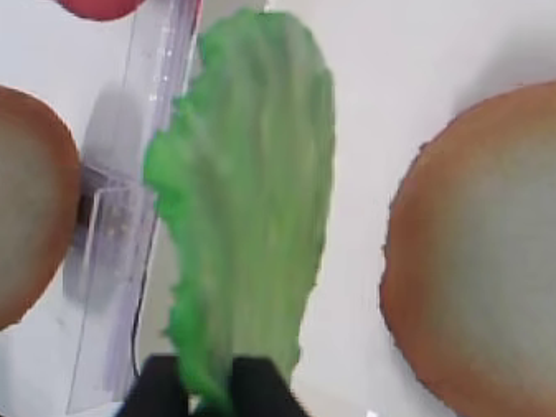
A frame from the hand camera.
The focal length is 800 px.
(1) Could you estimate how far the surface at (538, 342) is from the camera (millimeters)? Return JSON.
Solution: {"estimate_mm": 215}
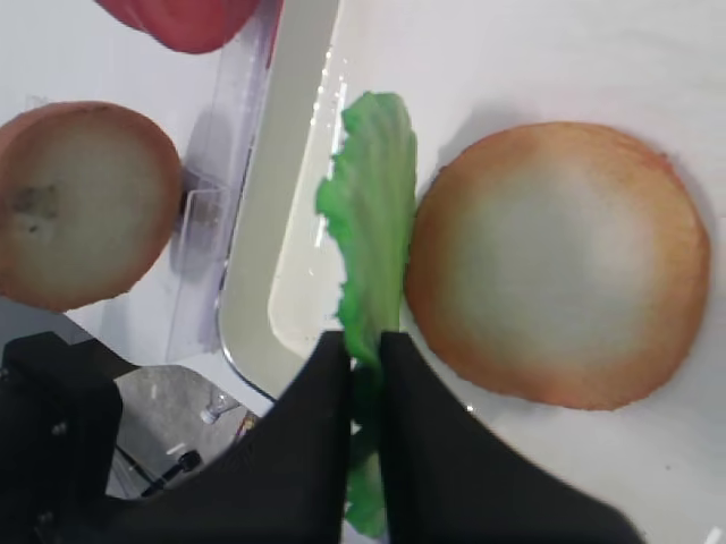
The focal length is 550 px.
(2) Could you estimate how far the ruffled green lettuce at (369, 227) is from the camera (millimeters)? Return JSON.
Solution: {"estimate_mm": 120}
